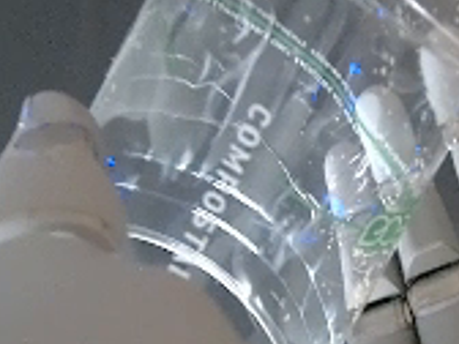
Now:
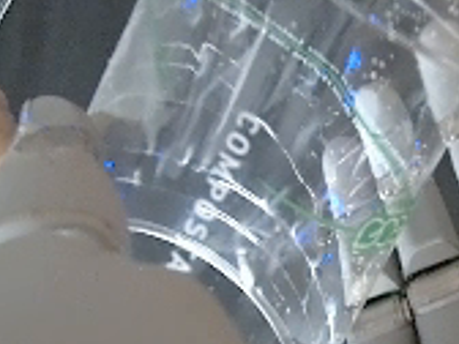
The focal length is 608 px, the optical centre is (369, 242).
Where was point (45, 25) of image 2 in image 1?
out of view
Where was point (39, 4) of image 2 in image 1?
out of view
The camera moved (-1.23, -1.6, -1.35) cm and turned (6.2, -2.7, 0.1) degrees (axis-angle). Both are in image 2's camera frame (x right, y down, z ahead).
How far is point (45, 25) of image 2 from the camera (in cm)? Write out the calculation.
Match in image 1: out of view, so can't triangulate
Estimated depth ≈ 80.1 cm
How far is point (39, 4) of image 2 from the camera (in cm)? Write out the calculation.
Match in image 1: out of view, so can't triangulate
Estimated depth ≈ 80.8 cm
